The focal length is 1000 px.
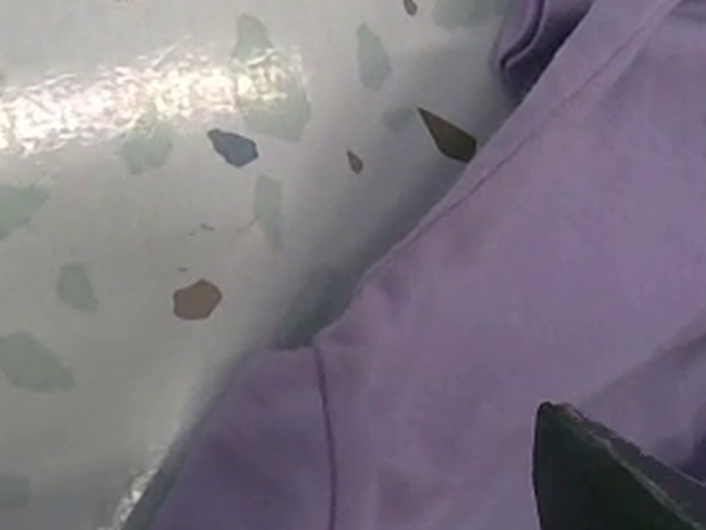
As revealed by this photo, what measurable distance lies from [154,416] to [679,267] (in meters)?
0.11

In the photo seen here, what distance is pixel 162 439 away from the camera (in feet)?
0.64

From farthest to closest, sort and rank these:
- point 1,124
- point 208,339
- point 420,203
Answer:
point 420,203 > point 208,339 > point 1,124

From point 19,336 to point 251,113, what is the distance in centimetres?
6.4

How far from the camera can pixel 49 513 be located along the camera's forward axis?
0.18m

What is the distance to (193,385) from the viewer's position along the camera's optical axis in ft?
0.65

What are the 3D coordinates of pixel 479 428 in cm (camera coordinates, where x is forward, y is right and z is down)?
(19.9, 2.5, 3.2)

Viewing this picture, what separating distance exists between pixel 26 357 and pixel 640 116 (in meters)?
0.12

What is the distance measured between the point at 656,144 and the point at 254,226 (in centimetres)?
8.2

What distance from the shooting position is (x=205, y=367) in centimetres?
19.9

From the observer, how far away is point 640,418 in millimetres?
254

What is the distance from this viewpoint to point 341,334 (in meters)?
0.19

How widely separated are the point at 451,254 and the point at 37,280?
3.05 inches

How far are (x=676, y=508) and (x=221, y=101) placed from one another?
0.421 ft

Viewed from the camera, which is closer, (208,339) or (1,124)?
(1,124)

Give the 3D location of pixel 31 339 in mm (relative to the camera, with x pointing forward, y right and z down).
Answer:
(182, -59, 14)

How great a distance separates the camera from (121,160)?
190 mm

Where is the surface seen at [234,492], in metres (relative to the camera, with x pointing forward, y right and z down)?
(0.188, -0.023, 0.043)

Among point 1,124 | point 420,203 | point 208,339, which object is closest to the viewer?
point 1,124

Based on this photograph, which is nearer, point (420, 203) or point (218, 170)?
point (218, 170)

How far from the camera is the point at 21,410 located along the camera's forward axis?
18.1 cm

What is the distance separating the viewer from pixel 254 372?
0.19 m
